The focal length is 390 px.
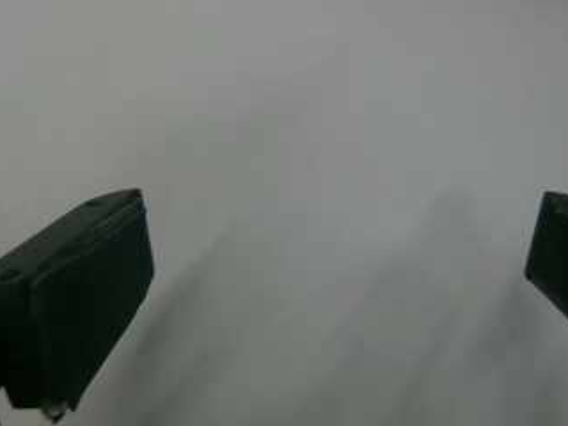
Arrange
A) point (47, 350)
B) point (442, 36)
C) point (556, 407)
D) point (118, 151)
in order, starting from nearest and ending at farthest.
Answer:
point (47, 350) → point (556, 407) → point (118, 151) → point (442, 36)

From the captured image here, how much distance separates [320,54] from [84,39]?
3.89 inches

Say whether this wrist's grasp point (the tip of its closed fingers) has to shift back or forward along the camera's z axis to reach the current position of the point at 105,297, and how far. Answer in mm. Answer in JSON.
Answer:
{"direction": "back", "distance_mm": 34}

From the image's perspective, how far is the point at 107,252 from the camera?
7.8 centimetres

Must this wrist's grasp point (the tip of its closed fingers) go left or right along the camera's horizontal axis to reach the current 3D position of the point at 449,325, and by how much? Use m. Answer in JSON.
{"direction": "right", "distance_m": 0.030}

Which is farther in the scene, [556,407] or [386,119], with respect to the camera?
[386,119]

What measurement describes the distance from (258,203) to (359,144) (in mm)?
43

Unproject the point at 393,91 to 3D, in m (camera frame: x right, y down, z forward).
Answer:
(0.044, -0.049, 0.151)

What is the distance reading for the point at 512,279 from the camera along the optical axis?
0.377ft

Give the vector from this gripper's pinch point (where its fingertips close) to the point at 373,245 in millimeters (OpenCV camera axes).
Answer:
(10, 8, 11)

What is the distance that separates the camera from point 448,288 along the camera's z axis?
0.114m

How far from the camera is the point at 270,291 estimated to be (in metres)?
0.116

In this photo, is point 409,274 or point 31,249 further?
point 409,274

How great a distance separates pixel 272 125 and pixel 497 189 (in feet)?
0.277

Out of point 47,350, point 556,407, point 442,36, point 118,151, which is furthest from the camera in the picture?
point 442,36

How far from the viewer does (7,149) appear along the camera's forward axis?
14.1 centimetres

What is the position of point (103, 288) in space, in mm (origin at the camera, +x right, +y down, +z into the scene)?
(-34, 14, 76)

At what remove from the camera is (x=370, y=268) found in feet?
0.387

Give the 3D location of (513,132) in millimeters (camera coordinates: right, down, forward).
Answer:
(89, -31, 142)

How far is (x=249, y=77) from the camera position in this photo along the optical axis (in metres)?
0.156

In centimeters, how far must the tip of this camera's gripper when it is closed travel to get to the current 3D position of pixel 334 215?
1.6

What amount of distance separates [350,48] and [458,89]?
4.8cm

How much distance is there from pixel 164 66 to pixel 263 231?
3.33 inches

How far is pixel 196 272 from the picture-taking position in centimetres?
11.9

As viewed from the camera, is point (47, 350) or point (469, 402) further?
point (469, 402)

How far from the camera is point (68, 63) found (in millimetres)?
161

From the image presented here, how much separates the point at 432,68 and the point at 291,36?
0.061 metres
